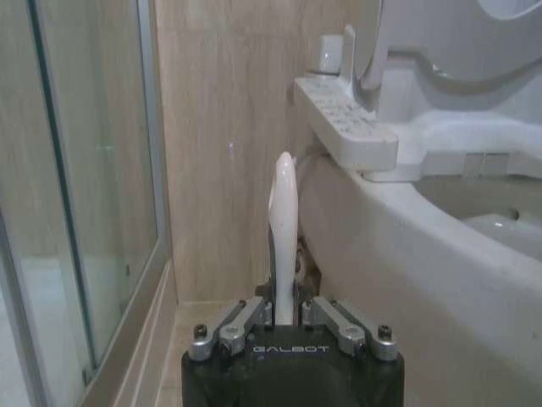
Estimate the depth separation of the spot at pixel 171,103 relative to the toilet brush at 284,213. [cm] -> 50.0 centimeters
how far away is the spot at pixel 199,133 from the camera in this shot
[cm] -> 67.7 centimeters
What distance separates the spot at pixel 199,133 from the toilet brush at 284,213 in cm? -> 57.0 centimeters
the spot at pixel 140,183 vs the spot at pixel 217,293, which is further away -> The spot at pixel 217,293
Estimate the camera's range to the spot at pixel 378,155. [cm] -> 27.1 centimeters
